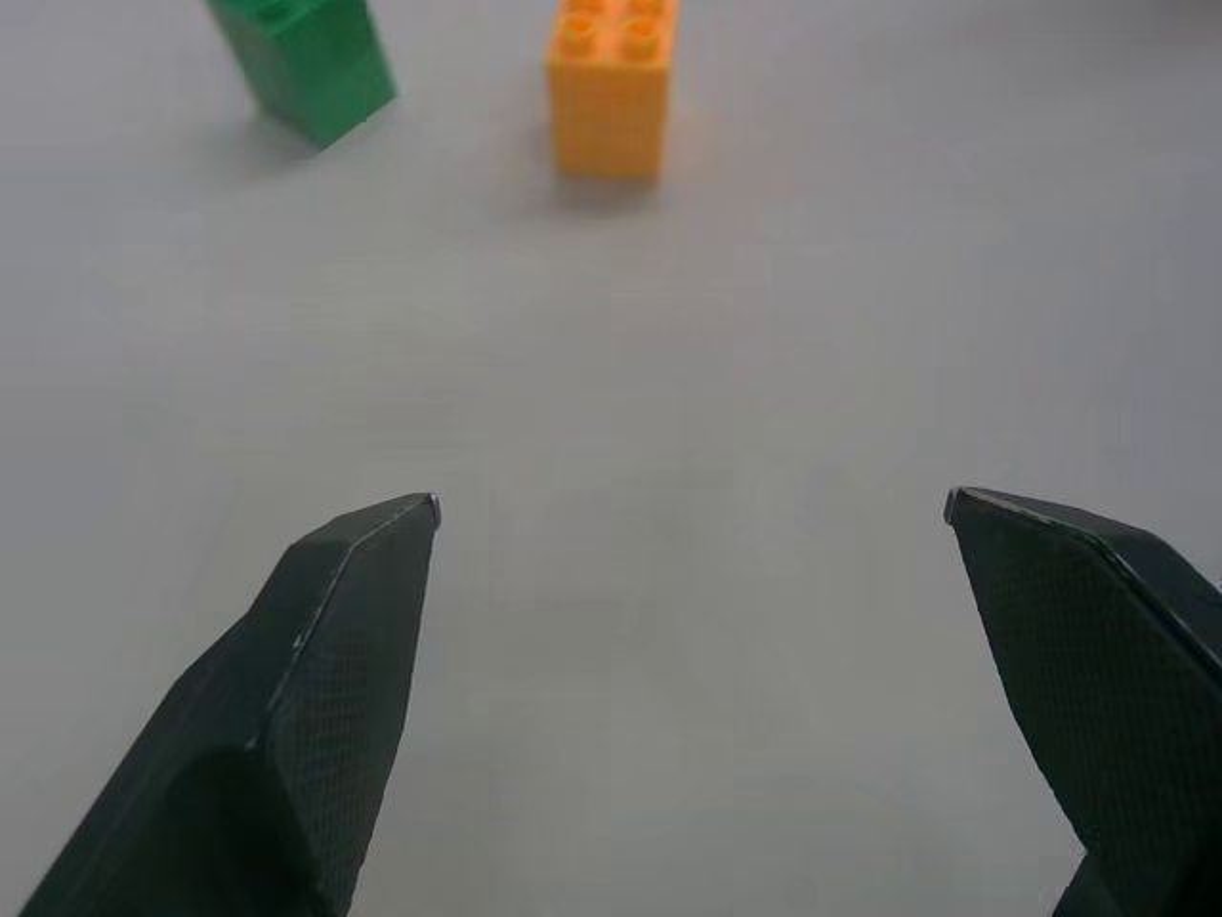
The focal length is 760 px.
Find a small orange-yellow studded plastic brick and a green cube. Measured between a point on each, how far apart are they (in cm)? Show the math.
Small orange-yellow studded plastic brick: at (613, 46), depth ~ 17.9 cm
Green cube: at (312, 62), depth ~ 19.3 cm
Offset across the image ~ 7.8 cm
Depth offset = 19.3 - 17.9 = 1.4 cm
Distance = sqrt(offset across the image**2 + depth offset**2) = sqrt(7.8**2 + 1.4**2) = 7.9 cm
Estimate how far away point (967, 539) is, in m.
0.096
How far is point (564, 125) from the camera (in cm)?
19.2
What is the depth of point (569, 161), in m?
0.201
